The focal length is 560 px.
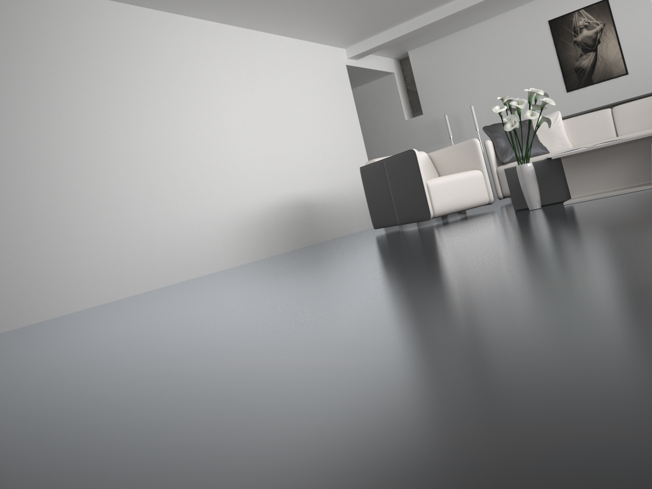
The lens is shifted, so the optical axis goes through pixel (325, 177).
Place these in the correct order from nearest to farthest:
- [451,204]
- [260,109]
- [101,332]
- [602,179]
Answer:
[101,332] < [602,179] < [451,204] < [260,109]

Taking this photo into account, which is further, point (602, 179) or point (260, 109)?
point (260, 109)

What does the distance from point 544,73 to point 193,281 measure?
554 centimetres

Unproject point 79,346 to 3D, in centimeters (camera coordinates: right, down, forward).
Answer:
(-89, 61, 201)

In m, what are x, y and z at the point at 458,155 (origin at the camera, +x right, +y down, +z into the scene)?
(1.23, -0.20, 5.22)

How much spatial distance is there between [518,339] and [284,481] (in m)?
0.46

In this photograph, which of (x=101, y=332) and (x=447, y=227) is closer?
(x=101, y=332)

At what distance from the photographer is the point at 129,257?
14.6 feet

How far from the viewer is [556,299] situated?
1080 millimetres

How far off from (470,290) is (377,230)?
4890mm

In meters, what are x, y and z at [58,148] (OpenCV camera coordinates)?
(-1.99, -0.21, 4.17)

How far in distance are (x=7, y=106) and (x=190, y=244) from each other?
1803mm

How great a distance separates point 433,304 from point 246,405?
587mm

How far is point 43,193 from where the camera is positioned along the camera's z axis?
4007mm

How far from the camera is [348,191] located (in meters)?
7.11

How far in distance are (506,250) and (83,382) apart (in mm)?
1394

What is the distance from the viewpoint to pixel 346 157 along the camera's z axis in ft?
23.8

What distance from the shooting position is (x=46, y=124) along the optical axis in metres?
4.14

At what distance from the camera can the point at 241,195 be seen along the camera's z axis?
18.3 ft

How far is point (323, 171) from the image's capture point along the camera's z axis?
6.78m

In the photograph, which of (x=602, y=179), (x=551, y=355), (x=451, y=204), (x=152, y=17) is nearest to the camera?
(x=551, y=355)

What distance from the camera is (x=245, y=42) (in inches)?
242
